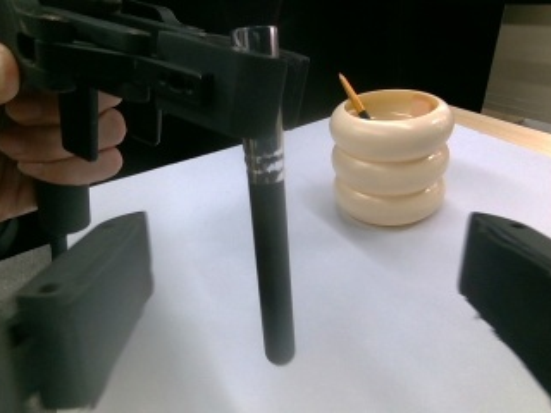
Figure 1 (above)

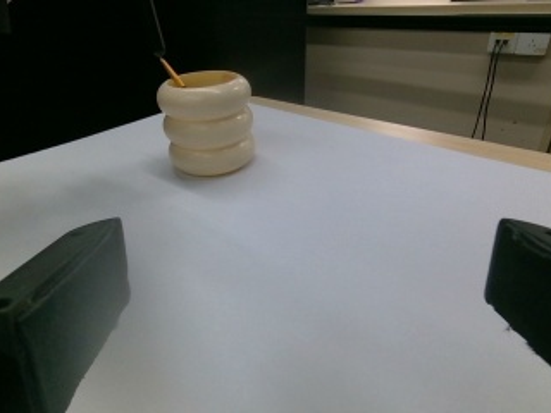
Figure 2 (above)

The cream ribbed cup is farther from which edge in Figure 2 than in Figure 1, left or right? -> Right
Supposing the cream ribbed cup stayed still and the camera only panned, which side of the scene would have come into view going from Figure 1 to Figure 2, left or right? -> Right
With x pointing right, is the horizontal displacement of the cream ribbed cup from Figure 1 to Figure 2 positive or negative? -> Negative
